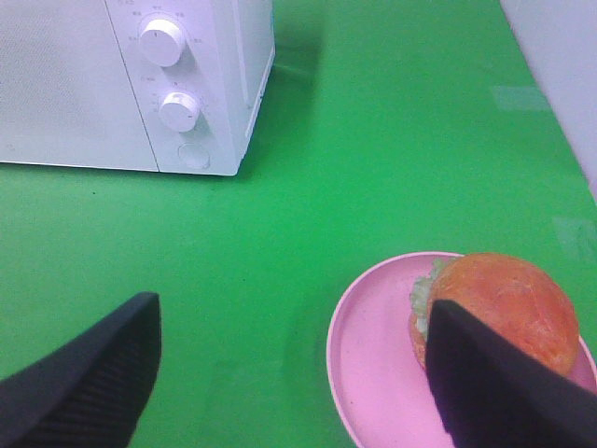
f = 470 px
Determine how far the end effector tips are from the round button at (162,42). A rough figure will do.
Distance from the claw tips to the round button at (162,42) is estimated at 35 cm.
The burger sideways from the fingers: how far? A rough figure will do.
The horizontal offset in the image from the tool tip to the burger is 14 cm to the right.
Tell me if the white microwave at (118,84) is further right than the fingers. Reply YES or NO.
NO
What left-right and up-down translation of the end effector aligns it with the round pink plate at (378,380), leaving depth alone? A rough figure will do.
Aiming the tool tip at the round pink plate without moving forward requires 7 cm to the right and 20 cm down.
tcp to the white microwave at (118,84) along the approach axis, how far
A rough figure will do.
Measured along the approach axis, the fingertips are short of the white microwave at (118,84) by 37 cm.
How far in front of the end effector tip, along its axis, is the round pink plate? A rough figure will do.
The axial distance from the jaws to the round pink plate is 21 cm.
